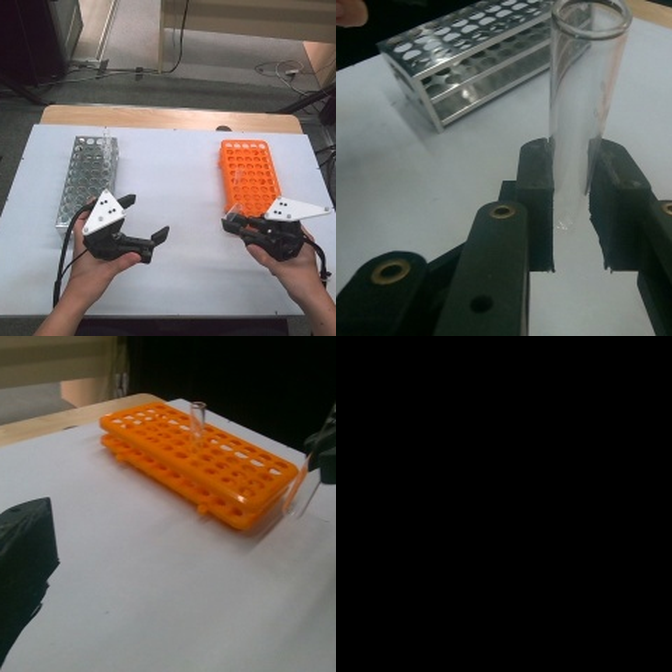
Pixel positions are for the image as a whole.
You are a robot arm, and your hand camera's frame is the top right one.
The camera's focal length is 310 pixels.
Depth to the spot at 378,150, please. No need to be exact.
14 inches
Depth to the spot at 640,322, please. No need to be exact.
7 inches
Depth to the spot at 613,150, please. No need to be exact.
4 inches
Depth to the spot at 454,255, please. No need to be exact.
3 inches
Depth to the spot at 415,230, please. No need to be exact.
11 inches
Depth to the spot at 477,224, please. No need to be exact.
3 inches
